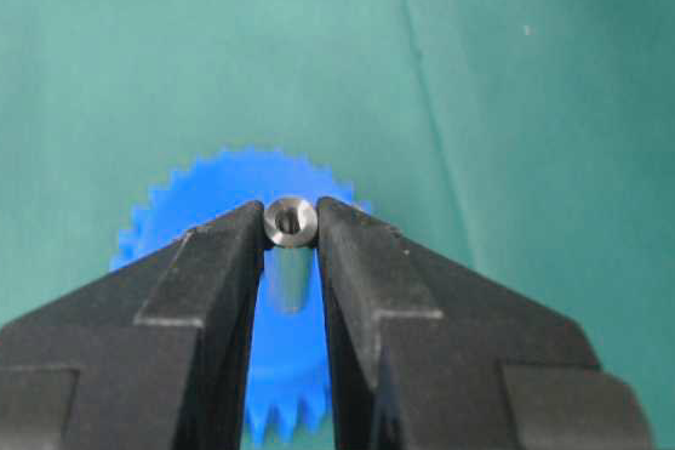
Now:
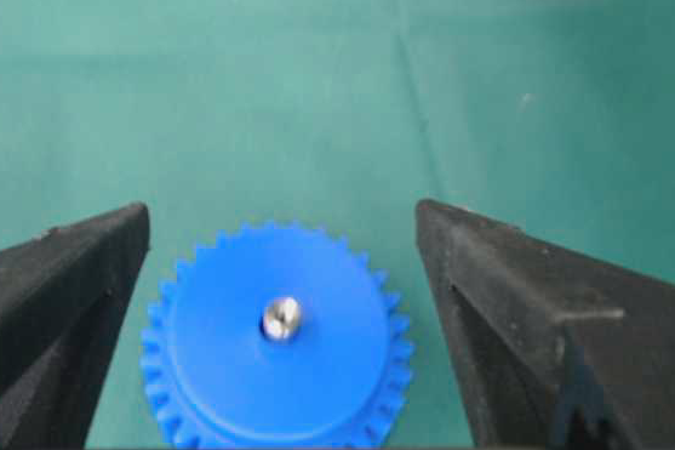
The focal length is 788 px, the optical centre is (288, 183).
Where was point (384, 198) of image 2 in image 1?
[373, 130]
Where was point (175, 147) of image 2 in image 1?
[157, 73]
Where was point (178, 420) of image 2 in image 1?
hidden
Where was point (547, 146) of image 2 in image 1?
[544, 80]
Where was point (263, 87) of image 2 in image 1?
[251, 12]
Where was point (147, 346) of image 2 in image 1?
hidden
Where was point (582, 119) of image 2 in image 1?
[581, 53]
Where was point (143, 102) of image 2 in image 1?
[125, 25]
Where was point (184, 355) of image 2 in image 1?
hidden
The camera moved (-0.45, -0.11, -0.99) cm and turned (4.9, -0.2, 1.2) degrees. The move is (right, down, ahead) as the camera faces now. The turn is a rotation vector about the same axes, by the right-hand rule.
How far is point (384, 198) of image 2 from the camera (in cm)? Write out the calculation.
Same point in image 1: (373, 130)
Lens distortion: small
With the camera's turn undone = (373, 130) rotated by (-4.9, 0.2, -1.2) degrees = (375, 196)
Shift in x = 375 - 384 = -9 px, too small to triangulate
Estimated depth ~ 32.0 cm
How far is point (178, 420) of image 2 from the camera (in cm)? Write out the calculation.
Same point in image 1: hidden, so can't triangulate
Estimated depth ~ 25.0 cm
